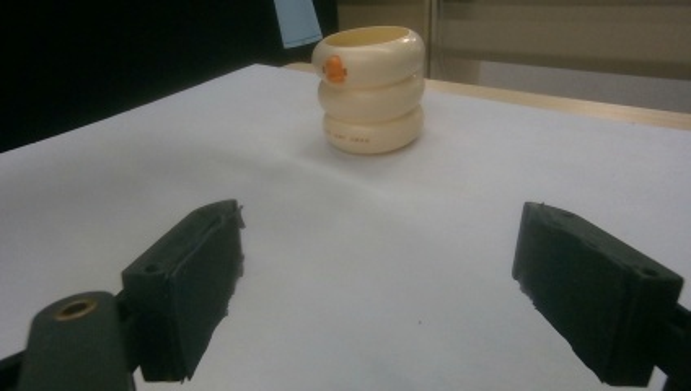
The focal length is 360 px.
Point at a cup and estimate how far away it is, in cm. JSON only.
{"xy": [367, 61], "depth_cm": 28.8}
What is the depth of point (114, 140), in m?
0.450
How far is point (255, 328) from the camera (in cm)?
19.9
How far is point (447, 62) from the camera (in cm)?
176.7
